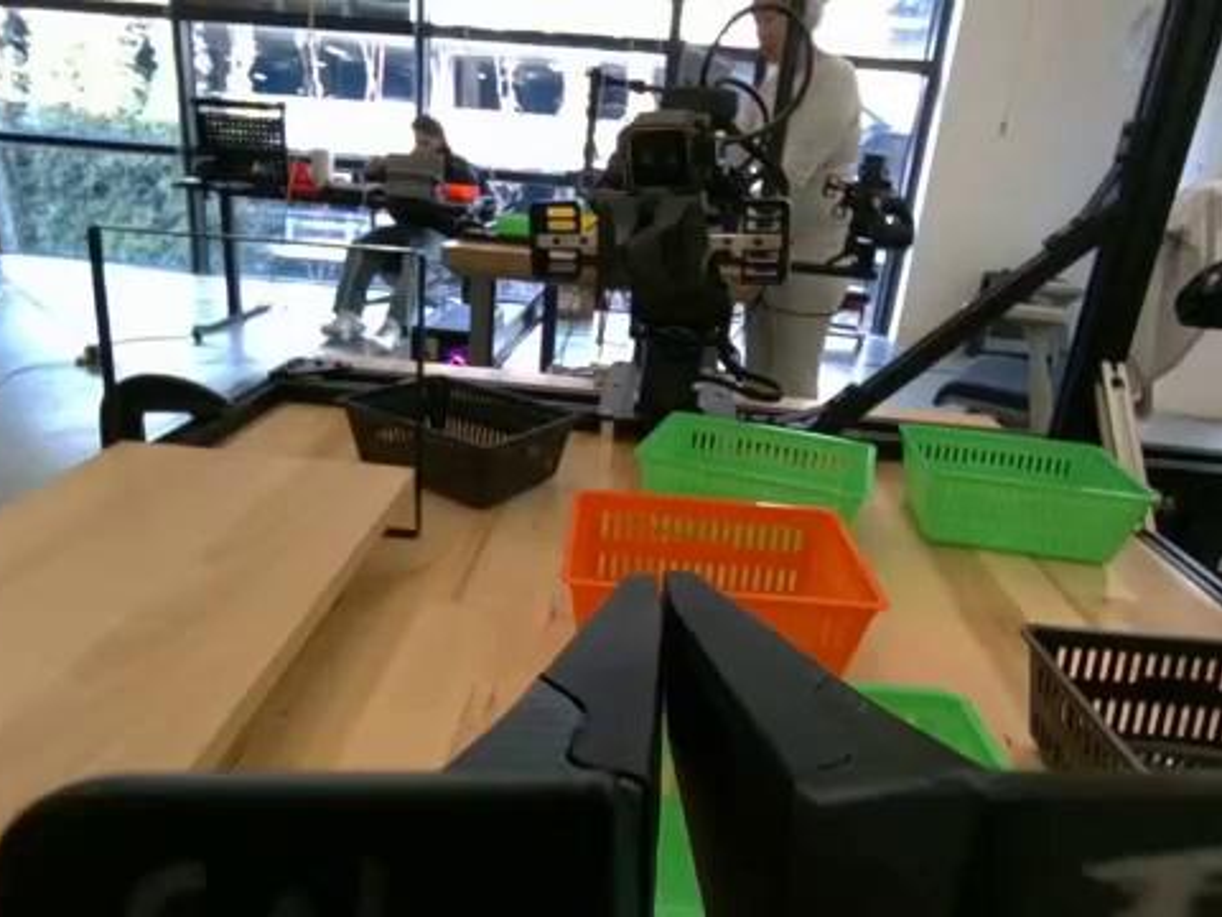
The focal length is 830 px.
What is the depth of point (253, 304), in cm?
378.6
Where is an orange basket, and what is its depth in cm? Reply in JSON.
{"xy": [772, 551], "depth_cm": 49.9}
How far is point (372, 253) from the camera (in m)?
3.33
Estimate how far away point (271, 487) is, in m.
0.49
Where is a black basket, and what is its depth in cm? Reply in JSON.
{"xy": [497, 462], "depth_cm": 57.6}
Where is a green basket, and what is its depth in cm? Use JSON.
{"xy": [1011, 492], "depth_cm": 56.7}
